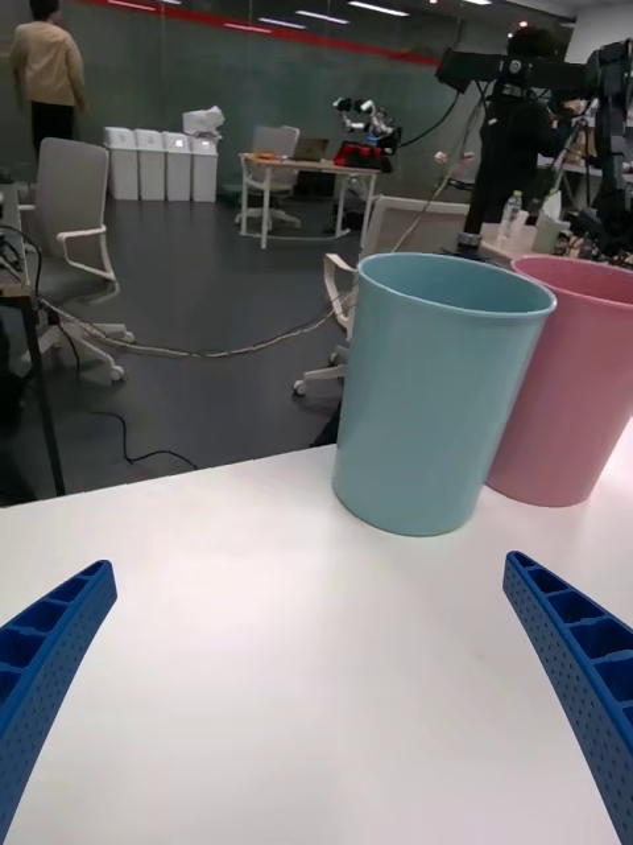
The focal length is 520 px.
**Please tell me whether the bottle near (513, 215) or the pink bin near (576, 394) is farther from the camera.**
the bottle

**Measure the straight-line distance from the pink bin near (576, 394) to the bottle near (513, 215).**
2228 mm

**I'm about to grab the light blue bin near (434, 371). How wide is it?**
142 mm

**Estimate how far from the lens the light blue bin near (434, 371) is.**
392 mm

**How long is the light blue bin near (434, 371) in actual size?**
264 mm

